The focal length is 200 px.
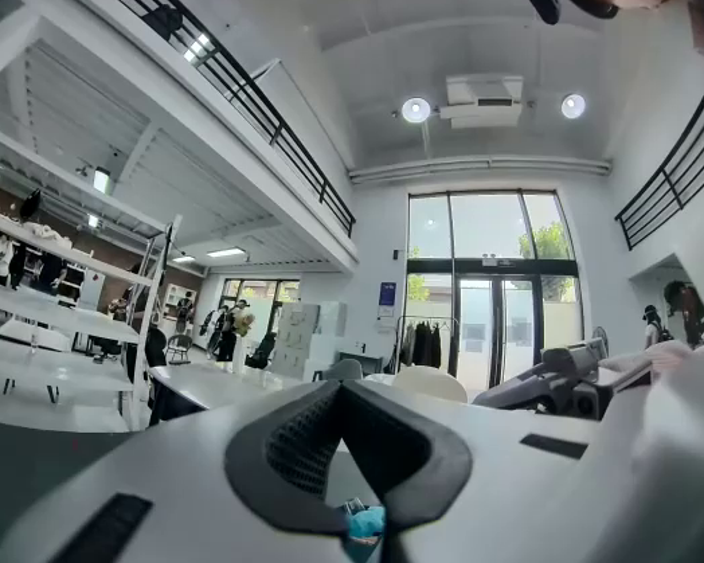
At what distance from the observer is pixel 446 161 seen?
12.639ft

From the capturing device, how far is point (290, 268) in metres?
4.908

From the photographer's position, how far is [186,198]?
243.6 cm

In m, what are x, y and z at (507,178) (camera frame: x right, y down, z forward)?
(3.396, -2.238, 3.600)

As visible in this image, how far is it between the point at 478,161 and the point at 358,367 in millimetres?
4675

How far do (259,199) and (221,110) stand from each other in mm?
1017

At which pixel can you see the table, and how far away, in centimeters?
[219, 382], 78.0 centimeters

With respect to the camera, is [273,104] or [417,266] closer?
[273,104]

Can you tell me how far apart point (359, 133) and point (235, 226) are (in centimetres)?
363.2

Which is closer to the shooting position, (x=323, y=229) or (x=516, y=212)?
(x=323, y=229)

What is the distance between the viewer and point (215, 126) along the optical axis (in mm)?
1328

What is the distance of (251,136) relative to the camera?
1.612 m

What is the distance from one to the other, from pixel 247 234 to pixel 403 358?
338.2 centimetres

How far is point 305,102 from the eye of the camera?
2.917 metres

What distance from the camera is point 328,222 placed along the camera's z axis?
308.4 cm

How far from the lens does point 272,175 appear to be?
2.034 metres

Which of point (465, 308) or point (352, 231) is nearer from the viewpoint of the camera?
point (465, 308)

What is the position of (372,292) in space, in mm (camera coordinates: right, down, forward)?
(417, 215, 4051)
